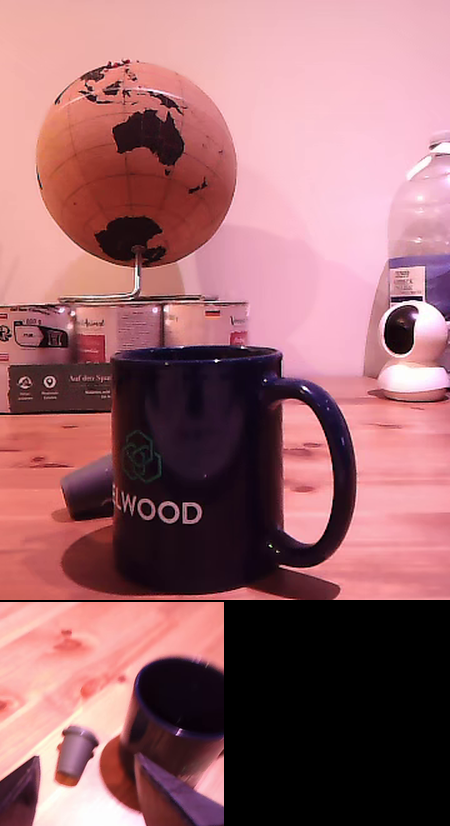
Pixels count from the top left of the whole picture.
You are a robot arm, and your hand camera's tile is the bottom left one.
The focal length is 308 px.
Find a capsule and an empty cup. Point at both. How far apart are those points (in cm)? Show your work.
Capsule: pixel (75, 753), depth ≈ 27.2 cm
Empty cup: pixel (184, 710), depth ≈ 28.8 cm
Gap in the image plane ≈ 10.8 cm
Depth gap = 28.8 - 27.2 = 1.6 cm
Distance = √(gap in the image plane² + depth gap²) = √(10.8² + 1.6²) = 10.9 cm
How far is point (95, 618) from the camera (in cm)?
44.7
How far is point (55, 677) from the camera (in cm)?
36.5
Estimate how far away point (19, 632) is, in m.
0.417
